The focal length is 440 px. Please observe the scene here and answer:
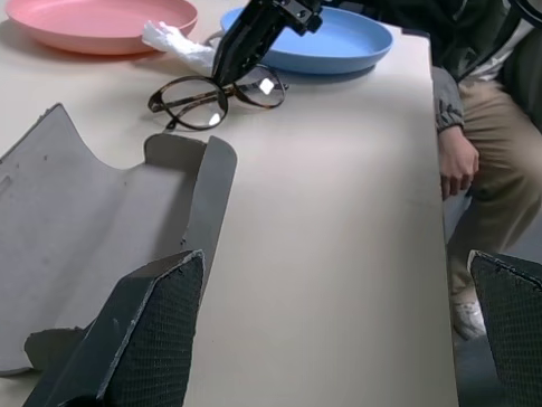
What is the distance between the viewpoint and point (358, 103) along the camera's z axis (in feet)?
1.369

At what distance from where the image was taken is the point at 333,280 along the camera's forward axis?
233mm

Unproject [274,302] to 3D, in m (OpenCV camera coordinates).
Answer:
(0.002, 0.049, 0.219)

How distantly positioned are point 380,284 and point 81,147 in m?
0.206

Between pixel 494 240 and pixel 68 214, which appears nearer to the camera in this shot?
pixel 68 214

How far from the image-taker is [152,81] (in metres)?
0.421

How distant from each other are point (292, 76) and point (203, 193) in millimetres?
264

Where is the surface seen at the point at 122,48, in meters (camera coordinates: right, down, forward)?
(-0.144, -0.150, 0.444)

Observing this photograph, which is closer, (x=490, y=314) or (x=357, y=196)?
(x=490, y=314)

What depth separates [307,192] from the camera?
297 mm

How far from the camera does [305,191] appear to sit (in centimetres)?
29.8

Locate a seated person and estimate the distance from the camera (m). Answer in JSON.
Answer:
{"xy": [497, 125], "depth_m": 0.950}

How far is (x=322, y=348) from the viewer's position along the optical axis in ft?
0.650

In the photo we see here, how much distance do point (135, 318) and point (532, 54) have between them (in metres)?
1.120

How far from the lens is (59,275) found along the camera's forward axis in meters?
0.225

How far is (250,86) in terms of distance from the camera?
16.58 inches

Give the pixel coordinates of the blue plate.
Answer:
(319, 37)

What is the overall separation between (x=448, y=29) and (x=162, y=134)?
2.841 ft

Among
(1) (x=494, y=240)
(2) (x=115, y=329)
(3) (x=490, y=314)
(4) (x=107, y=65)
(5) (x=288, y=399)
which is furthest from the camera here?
(1) (x=494, y=240)
